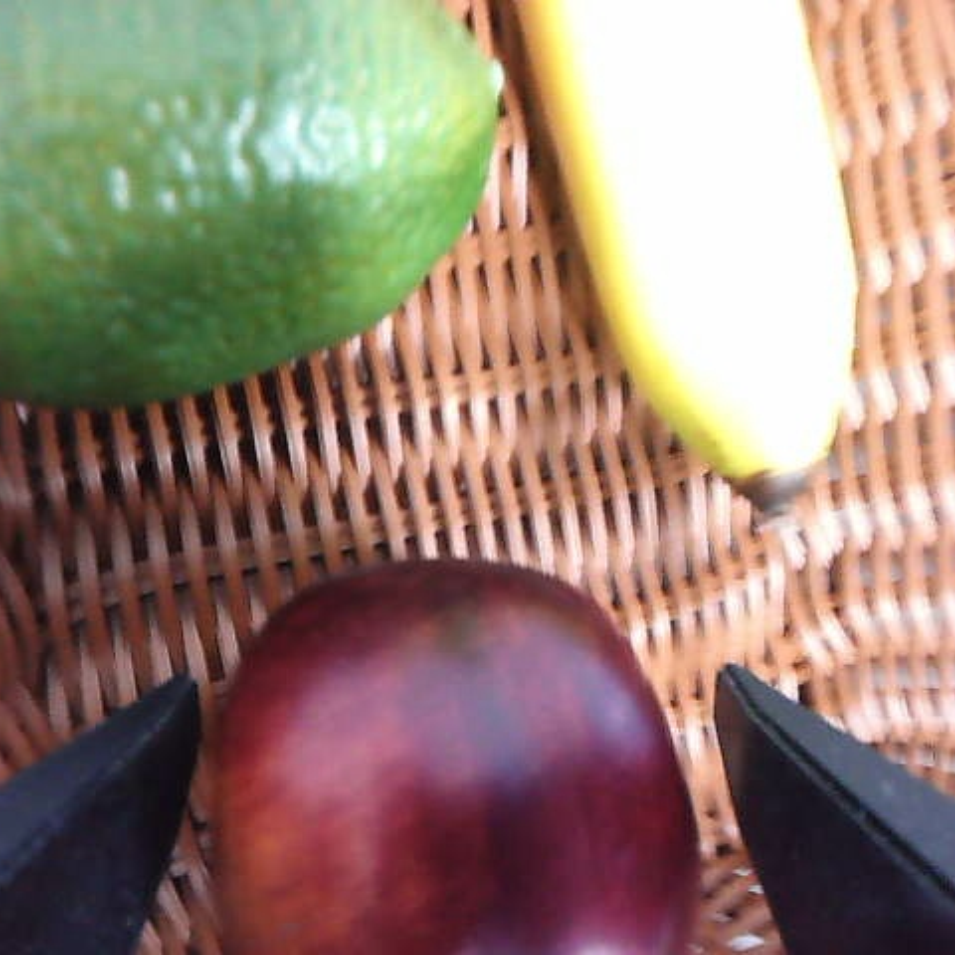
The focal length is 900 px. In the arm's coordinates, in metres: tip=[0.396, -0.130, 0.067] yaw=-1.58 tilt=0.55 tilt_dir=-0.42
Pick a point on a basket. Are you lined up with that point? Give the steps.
Basket: at (22, 566)
Spot straight below the gripper: (467, 695)
Offset right in the image ≈ -0.062 m
Offset up in the image ≈ 0.018 m
Image right, in the arm's axes = (cos(yaw), sin(yaw)) = (cos(-1.58), sin(-1.58)) = (-0.009, -1.000)
Image up, in the arm's axes = (-sin(yaw), cos(yaw)) = (1.000, -0.009)
Move = offset right · image right + offset up · image up = -0.062 · (-0.009, -1.000) + 0.018 · (1.000, -0.009) = (0.019, 0.062) m
Goal = tip + move = (0.396, -0.130) + (0.019, 0.062) = (0.415, -0.068) m
Length of the move = √(0.019² + 0.062²) = 0.065 m
Lined up (within 0.02 m)? 0.065 ≥ 0.02, so no
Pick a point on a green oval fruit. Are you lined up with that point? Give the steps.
Green oval fruit: at (108, 199)
Spot straight below the gripper: (467, 695)
Offset right in the image ≈ -0.046 m
Offset up in the image ≈ 0.055 m
Image right, in the arm's axes = (cos(yaw), sin(yaw)) = (cos(-1.58), sin(-1.58)) = (-0.009, -1.000)
Image up, in the arm's axes = (-sin(yaw), cos(yaw)) = (1.000, -0.009)
Move = offset right · image right + offset up · image up = -0.046 · (-0.009, -1.000) + 0.055 · (1.000, -0.009) = (0.055, 0.046) m
Goal = tip + move = (0.396, -0.130) + (0.055, 0.046) = (0.451, -0.084) m
Length of the move = √(0.055² + 0.046²) = 0.072 m
Lined up (within 0.02 m)? 0.072 ≥ 0.02, so no
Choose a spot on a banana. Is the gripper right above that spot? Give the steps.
Banana: at (681, 108)
Spot straight below the gripper: (467, 695)
Offset right in the image ≈ 0.028 m
Offset up in the image ≈ 0.081 m
Image right, in the arm's axes = (cos(yaw), sin(yaw)) = (cos(-1.58), sin(-1.58)) = (-0.009, -1.000)
Image up, in the arm's axes = (-sin(yaw), cos(yaw)) = (1.000, -0.009)
Move = offset right · image right + offset up · image up = 0.028 · (-0.009, -1.000) + 0.081 · (1.000, -0.009) = (0.081, -0.029) m
Goal = tip + move = (0.396, -0.130) + (0.081, -0.029) = (0.477, -0.159) m
Length of the move = √(0.081² + (-0.029)²) = 0.086 m
Lined up (within 0.02 m)? 0.086 ≥ 0.02, so no
